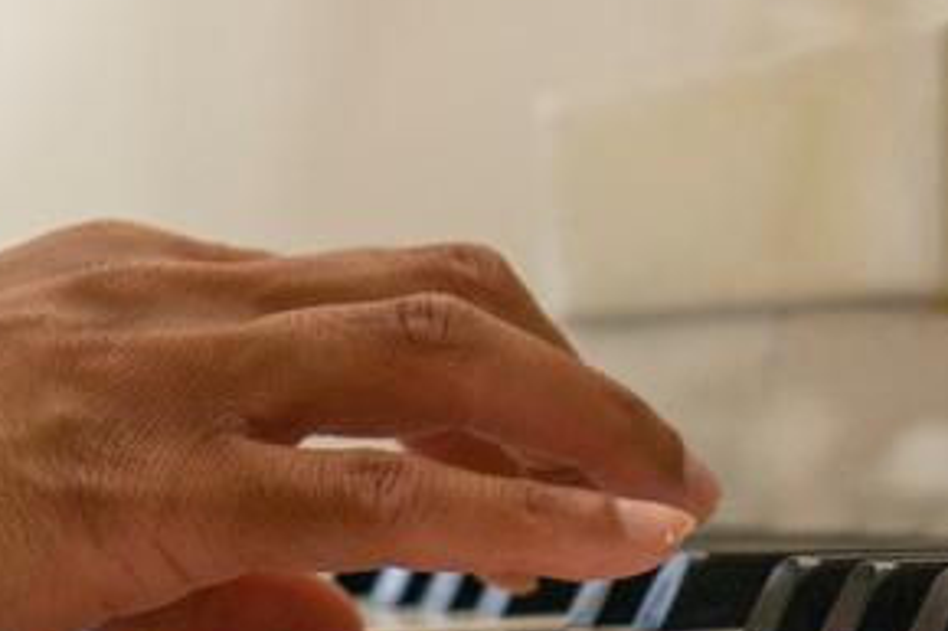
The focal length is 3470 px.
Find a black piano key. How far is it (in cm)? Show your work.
Position in the image: (704, 590)
Edges: (635, 622), (779, 557)
Size in the image = sqrt((779 - 635)**2 + (622 - 557)**2) = 158 px
Physical size ~ 2.3 cm
Distance = focal length * physical size / size in the image = 3470 * 2.3 / 158 = 50.5 cm
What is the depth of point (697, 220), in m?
0.61
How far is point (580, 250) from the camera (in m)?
0.64
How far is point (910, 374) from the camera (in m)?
0.57
